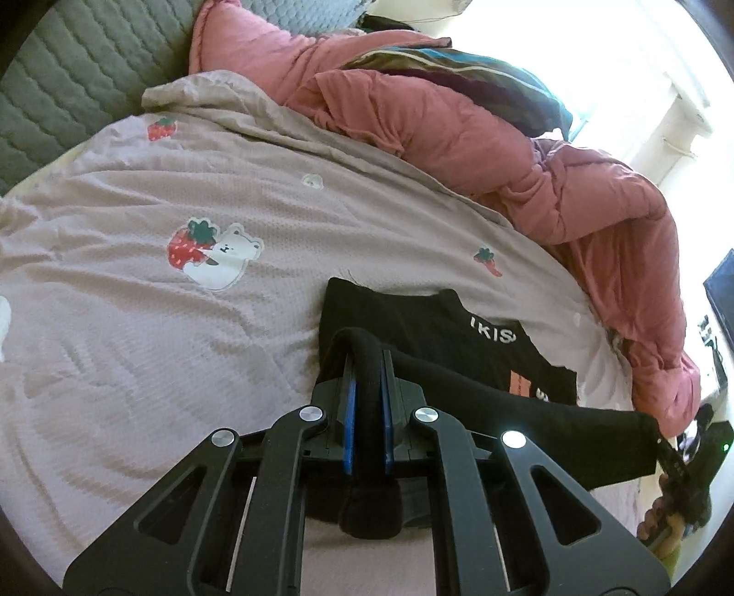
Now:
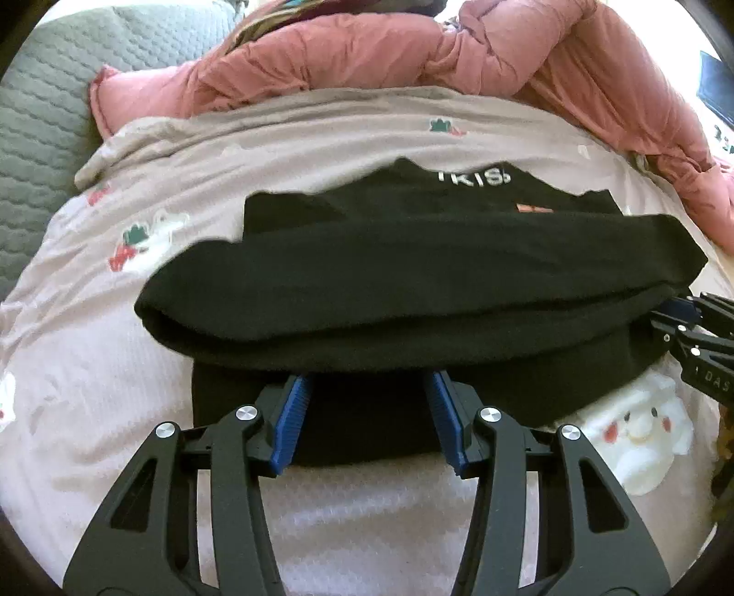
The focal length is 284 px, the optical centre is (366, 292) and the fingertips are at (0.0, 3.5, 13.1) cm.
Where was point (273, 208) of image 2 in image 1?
[353, 302]
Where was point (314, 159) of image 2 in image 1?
[385, 248]
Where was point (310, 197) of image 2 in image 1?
[384, 304]
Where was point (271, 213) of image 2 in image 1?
[350, 306]
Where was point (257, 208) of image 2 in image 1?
[339, 295]
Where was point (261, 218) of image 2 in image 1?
[341, 308]
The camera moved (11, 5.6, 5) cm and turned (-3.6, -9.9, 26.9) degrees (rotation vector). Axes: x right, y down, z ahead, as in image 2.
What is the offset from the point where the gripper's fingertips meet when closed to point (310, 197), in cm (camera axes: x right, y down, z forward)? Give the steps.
In image 1: (384, 304)
Lens distortion: small
With the camera's turn undone = (384, 304) rotated by (3.6, 9.9, -26.9) degrees = (432, 266)
Parallax in x = 432 − 310 = 122 px
Pixels from centre = 432 − 366 = 66 px
Depth = (focal length × move right − pixels from centre × move ahead) / parallax = (284 × 11 − 66 × 5) / 122 = (3124 − 330) / 122 = 2794 / 122 = 22.9 cm
Right of the camera ≈ -4.7 cm
Down from the camera ≈ -8.1 cm
From the fingertips = (right, down, depth) − fingertips = (-4.7, -8.1, 22.9) − (0.0, 3.5, 13.1) = (-4.7, -11.6, 9.8) cm
Is that point where the fingertips would close? no
